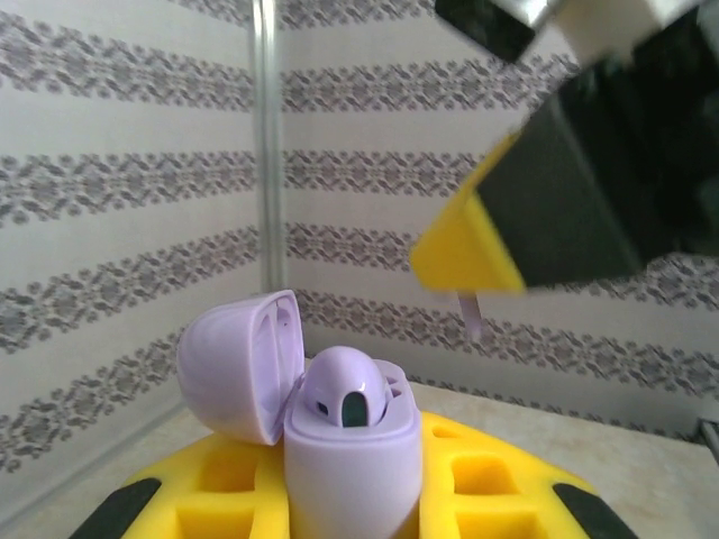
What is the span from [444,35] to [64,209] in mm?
564

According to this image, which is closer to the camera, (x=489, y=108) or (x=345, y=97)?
(x=489, y=108)

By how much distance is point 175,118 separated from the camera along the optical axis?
2.073 feet

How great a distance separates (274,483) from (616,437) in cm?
68.7

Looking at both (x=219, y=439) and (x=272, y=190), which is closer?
(x=219, y=439)

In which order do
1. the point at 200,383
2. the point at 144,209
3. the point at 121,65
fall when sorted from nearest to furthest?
1. the point at 200,383
2. the point at 121,65
3. the point at 144,209

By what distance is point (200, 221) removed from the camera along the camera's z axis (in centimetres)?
70.2

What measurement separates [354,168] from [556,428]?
51.2cm

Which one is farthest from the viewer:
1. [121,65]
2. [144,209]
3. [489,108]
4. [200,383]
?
[489,108]

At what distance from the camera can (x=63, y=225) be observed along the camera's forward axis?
1.649 feet

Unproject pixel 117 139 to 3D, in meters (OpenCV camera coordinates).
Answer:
(-0.296, -0.168, 0.552)

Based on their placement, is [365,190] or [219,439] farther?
[365,190]

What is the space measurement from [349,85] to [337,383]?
744 mm

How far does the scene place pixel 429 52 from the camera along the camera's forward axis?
66.4cm

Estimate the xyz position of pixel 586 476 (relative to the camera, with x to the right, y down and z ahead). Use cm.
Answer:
(28.5, 24.7, 53.0)

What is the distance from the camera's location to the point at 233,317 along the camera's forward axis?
0.07 m

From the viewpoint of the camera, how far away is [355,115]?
0.74 m

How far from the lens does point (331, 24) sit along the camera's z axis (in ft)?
2.35

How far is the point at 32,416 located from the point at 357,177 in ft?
1.85

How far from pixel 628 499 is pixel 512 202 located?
0.53 meters

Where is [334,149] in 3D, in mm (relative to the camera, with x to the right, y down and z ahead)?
(-31, -215, 770)

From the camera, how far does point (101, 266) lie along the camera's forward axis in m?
0.55

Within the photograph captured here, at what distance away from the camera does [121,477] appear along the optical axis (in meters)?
0.52
